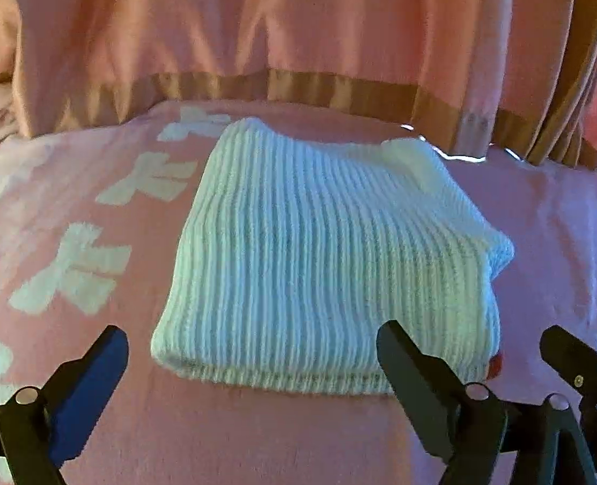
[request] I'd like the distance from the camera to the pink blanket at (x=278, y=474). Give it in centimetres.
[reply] approximately 15.5 centimetres
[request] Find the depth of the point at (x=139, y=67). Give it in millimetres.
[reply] approximately 381 millimetres
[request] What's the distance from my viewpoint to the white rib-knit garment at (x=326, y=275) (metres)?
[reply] approximately 0.191 metres
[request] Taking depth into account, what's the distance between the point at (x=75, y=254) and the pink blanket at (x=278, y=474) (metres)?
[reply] approximately 0.247 metres
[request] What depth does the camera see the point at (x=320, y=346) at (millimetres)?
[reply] approximately 172 millimetres
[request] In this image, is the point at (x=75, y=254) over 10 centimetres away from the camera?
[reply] yes
